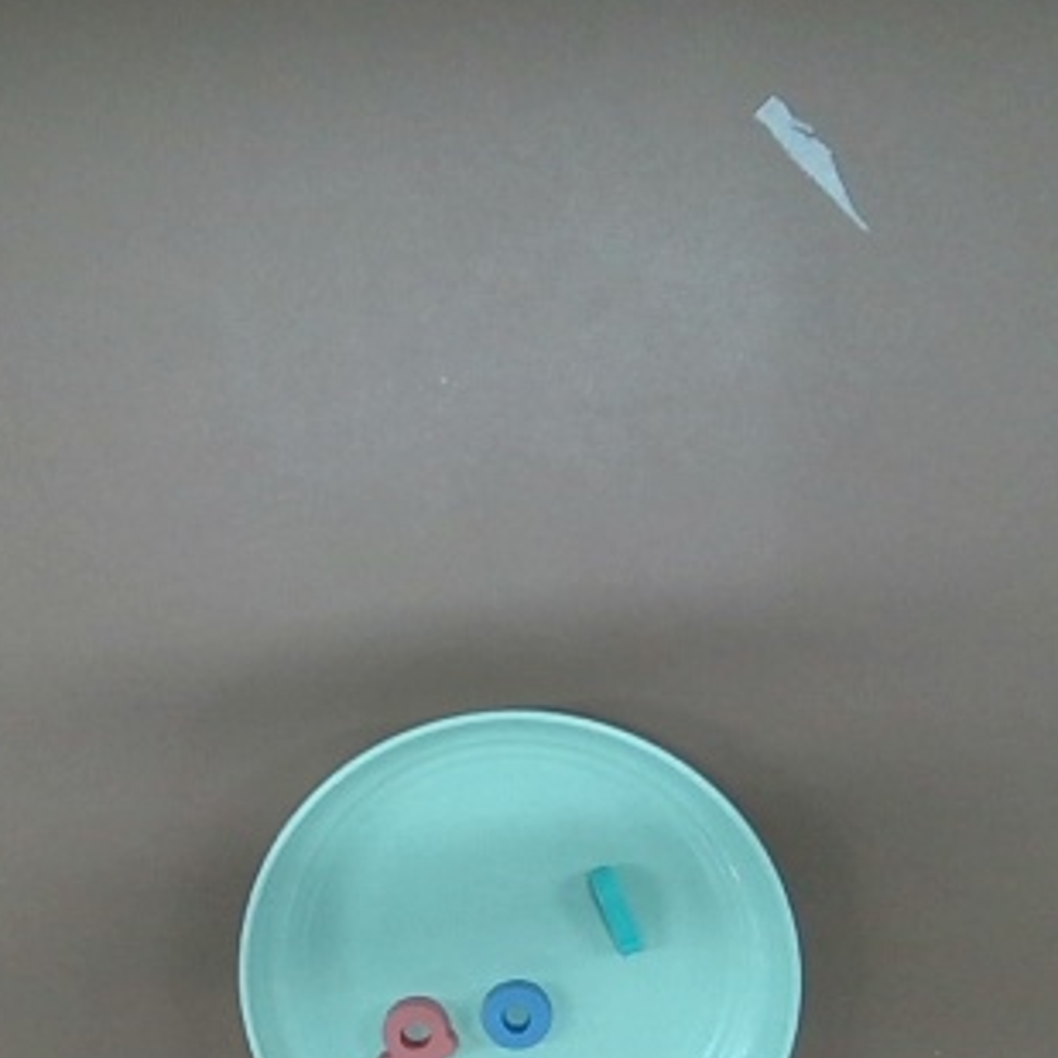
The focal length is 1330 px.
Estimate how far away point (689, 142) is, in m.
0.445
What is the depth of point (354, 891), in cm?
49.0
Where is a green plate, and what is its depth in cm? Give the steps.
Position in the image: (429, 871)
Edge pixels: (241, 977), (799, 977)
Size in the image = 799 − 241 = 558 px
True size ≈ 19.7 cm
Depth = focal length × true size / size in the image = 1330 × 19.7 / 558 = 47.0 cm
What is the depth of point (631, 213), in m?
0.450
